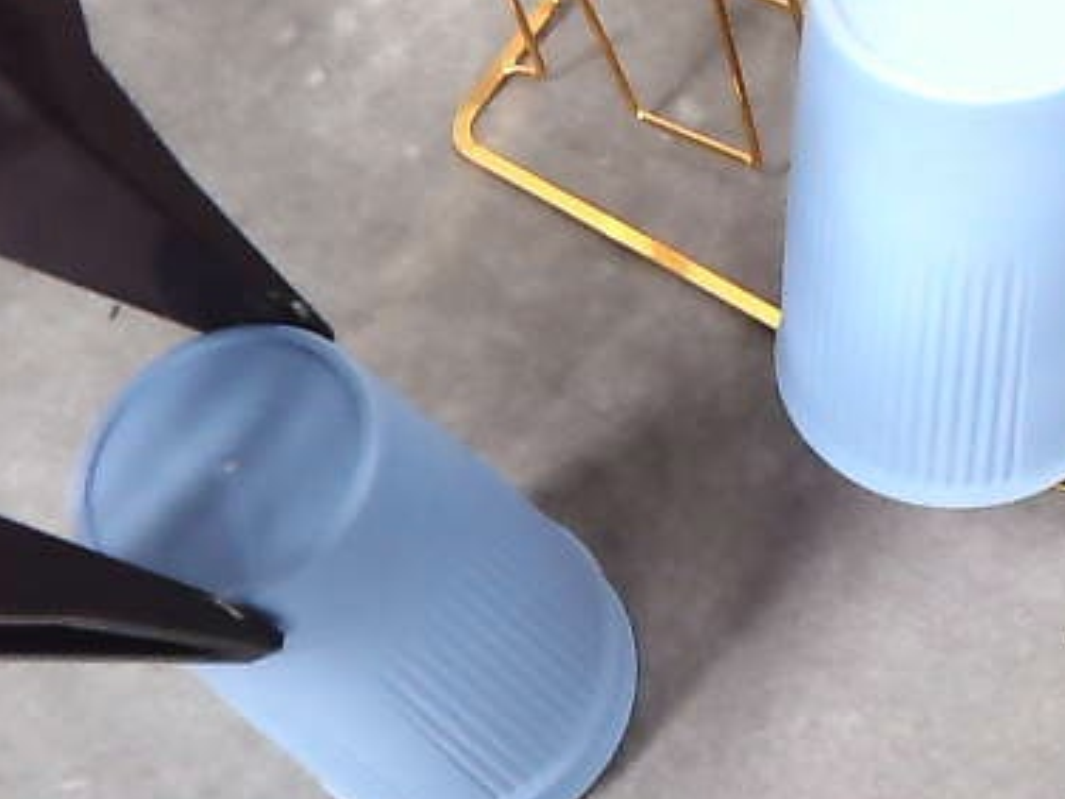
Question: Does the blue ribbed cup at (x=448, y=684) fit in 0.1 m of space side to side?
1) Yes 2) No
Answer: 1)

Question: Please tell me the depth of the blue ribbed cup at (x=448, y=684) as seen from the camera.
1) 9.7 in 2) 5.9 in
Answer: 1)

